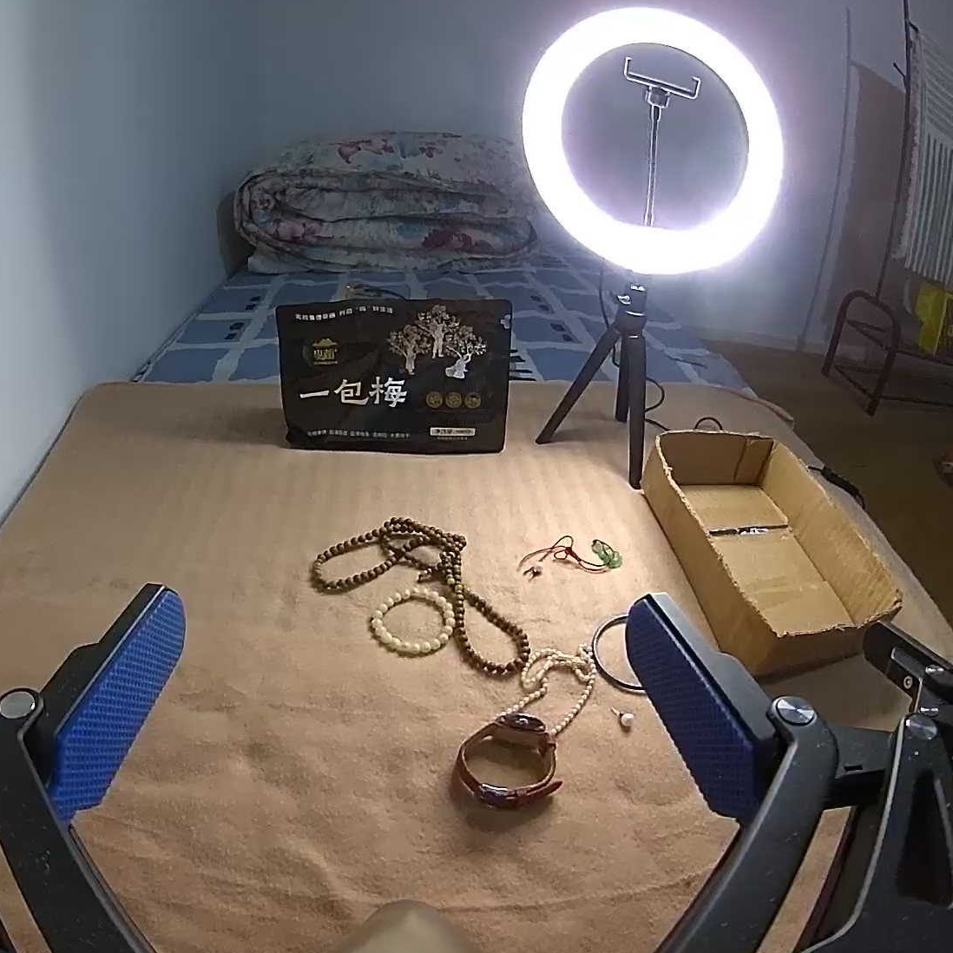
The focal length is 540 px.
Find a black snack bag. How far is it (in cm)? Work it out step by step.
Pixel: (376, 372)
Edges: (280, 372), (509, 378)
Apparent size = √((509 - 280)² + (378 - 372)²) = 229 px
Actual size ≈ 23.4 cm
Depth = focal length · actual size / apparent size = 540 · 23.4 / 229 = 55.2 cm
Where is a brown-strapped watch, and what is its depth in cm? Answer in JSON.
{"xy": [515, 729], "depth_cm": 28.3}
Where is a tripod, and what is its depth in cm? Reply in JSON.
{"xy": [626, 330], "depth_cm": 50.0}
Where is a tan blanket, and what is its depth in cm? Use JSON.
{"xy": [284, 796], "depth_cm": 25.8}
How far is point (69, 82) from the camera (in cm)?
46.5
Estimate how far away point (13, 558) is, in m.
0.393
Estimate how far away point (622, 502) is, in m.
0.497
